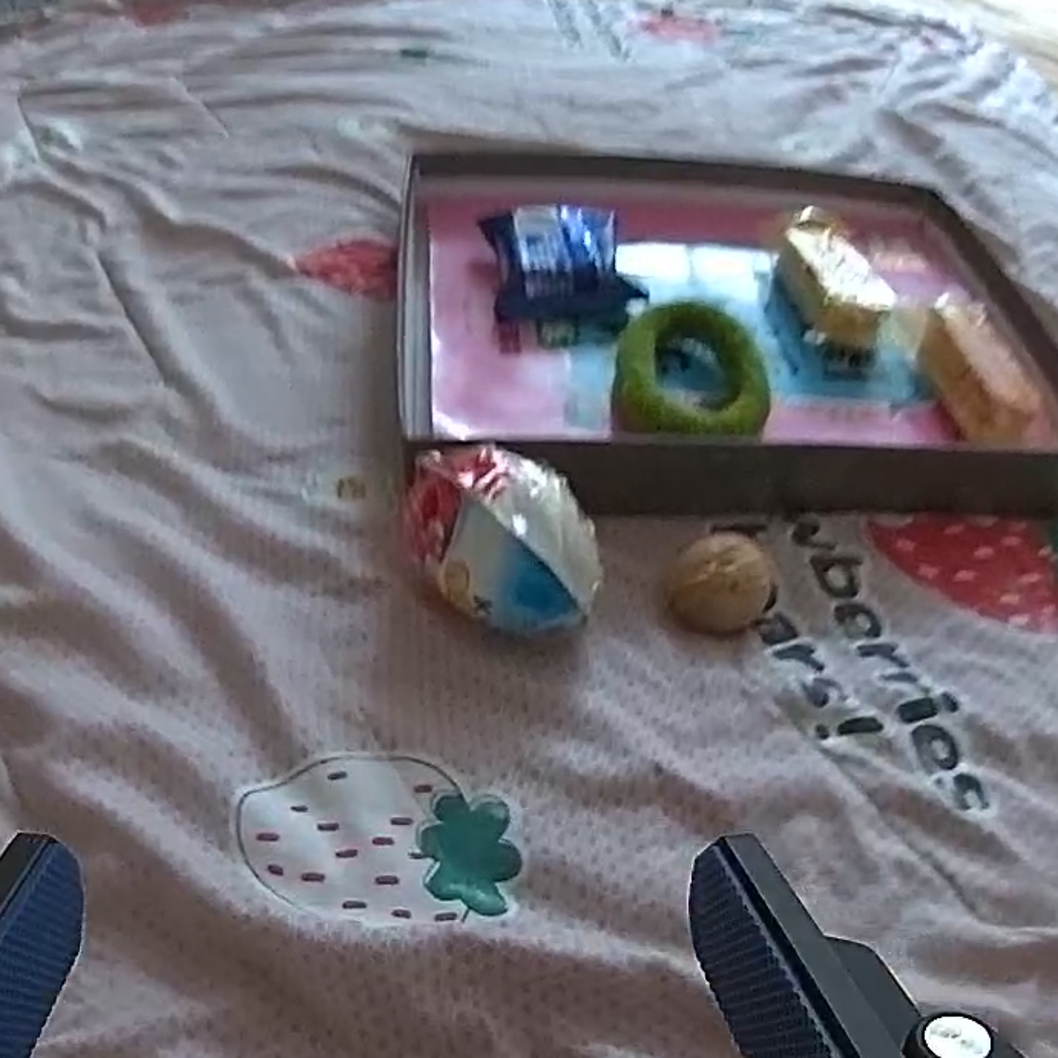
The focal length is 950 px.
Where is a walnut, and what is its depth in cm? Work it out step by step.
Pixel: (721, 583)
Opposite edges: (721, 531), (721, 638)
Apparent span = 638 - 531 = 107 px
Physical span ≈ 3.6 cm
Distance from the camera = focal length × physical span / apparent span = 950 × 3.6 / 107 = 32.0 cm
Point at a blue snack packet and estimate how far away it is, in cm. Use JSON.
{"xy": [552, 258], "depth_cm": 40.0}
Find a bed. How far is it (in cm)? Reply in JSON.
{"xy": [135, 618], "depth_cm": 30.1}
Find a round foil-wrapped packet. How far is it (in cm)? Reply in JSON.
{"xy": [503, 537], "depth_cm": 27.4}
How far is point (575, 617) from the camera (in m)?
0.279
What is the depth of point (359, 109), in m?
0.547
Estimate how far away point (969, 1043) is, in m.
0.069
